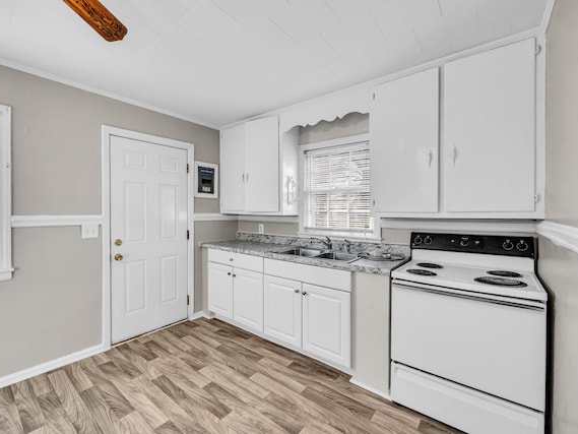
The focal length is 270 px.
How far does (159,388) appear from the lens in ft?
6.65

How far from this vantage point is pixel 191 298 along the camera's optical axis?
326 centimetres

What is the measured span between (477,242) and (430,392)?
1106 millimetres

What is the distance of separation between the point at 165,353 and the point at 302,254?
166cm

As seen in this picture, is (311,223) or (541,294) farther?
(311,223)

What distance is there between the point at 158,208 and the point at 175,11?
196 centimetres

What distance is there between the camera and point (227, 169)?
3.45 m

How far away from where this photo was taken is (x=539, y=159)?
165 centimetres

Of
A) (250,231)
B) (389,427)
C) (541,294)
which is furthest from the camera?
(250,231)

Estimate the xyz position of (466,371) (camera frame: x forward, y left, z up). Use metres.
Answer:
(1.60, -1.04, -0.91)

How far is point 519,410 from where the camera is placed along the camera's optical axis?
4.85 feet

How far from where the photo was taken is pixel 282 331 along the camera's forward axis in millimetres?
2517

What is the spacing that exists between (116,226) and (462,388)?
10.0 ft

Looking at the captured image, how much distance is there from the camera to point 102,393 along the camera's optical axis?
1.96 meters

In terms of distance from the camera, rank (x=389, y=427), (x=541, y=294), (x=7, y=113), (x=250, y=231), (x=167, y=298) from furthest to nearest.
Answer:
(x=250, y=231) > (x=167, y=298) > (x=7, y=113) > (x=389, y=427) > (x=541, y=294)

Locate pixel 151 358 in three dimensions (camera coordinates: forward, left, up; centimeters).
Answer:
(243, 125, -129)

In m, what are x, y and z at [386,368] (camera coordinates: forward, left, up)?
(1.94, -0.70, -1.08)

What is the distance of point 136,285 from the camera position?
2.79m

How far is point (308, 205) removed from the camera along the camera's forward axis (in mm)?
3129

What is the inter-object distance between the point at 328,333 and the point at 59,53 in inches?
115

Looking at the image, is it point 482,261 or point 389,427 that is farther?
point 482,261

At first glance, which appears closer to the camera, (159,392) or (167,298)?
(159,392)

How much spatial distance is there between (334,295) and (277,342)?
0.88m
